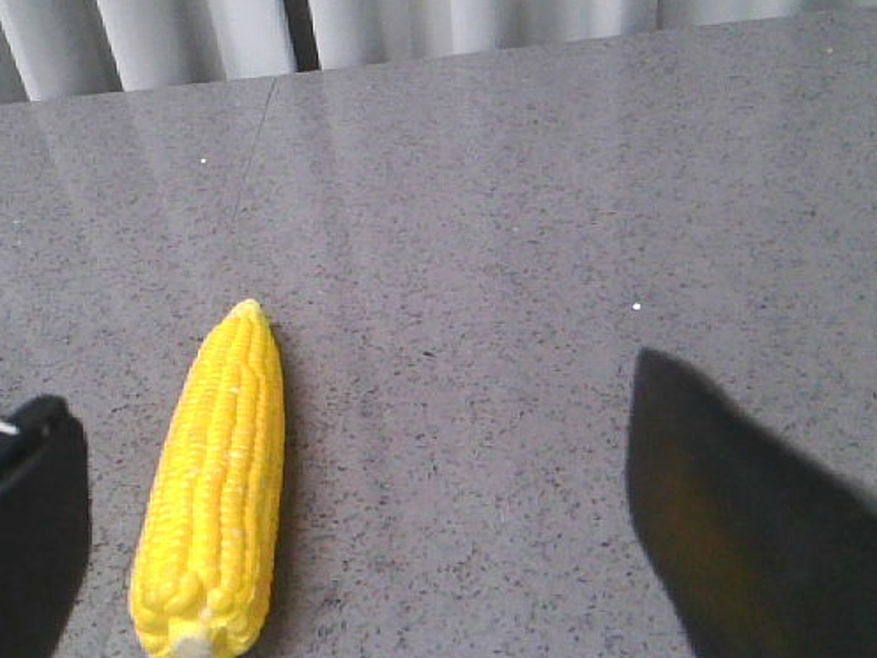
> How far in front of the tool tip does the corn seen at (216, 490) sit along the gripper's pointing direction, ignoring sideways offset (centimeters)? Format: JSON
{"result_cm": 16}
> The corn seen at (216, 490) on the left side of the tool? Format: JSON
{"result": true}
